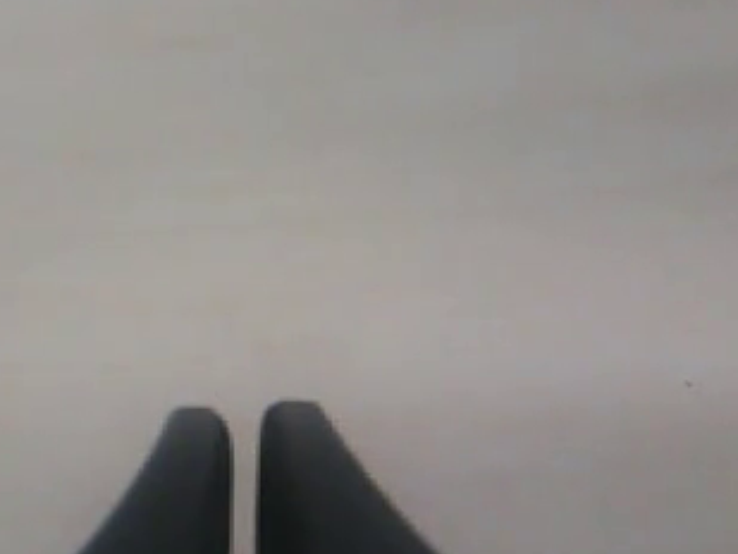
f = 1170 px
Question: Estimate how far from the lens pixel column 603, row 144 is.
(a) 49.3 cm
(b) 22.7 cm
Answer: a

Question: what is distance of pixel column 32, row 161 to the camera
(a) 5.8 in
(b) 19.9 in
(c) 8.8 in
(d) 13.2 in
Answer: b

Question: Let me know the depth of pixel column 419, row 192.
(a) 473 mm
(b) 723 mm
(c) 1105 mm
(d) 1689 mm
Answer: a

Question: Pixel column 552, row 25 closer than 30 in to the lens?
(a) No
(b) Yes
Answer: b

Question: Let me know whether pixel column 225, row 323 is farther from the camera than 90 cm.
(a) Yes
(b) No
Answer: b

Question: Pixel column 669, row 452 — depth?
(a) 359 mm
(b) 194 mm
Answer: a

